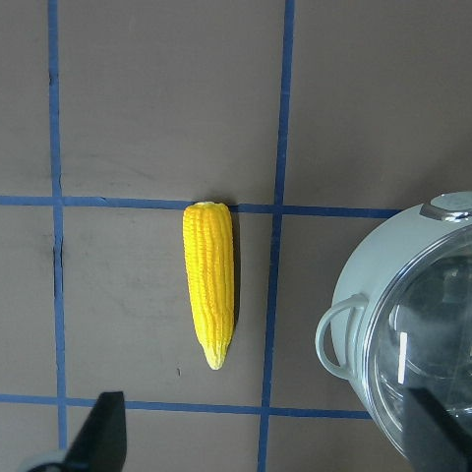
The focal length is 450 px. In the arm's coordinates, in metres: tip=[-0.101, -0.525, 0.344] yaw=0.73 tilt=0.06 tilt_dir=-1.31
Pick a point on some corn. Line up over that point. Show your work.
Corn: pixel (207, 236)
Spot straight below the gripper: (245, 239)
Gap right in the image: about -0.037 m
Gap up in the image: about 0.011 m
Image right, in the arm's axes = (cos(yaw), sin(yaw)) = (cos(0.73), sin(0.73)) = (0.745, 0.667)
Image up, in the arm's axes = (-sin(yaw), cos(yaw)) = (-0.667, 0.745)
Move = gap right * image right + gap up * image up = -0.037 * (0.745, 0.667) + 0.011 * (-0.667, 0.745) = (-0.035, -0.016) m
Goal = tip + move = (-0.101, -0.525) + (-0.035, -0.016) = (-0.136, -0.541) m
Length of the move = sqrt((-0.035)^2 + (-0.016)^2) = 0.038 m
Already lined up (within 0.02 m)? 0.038 >= 0.02, so no
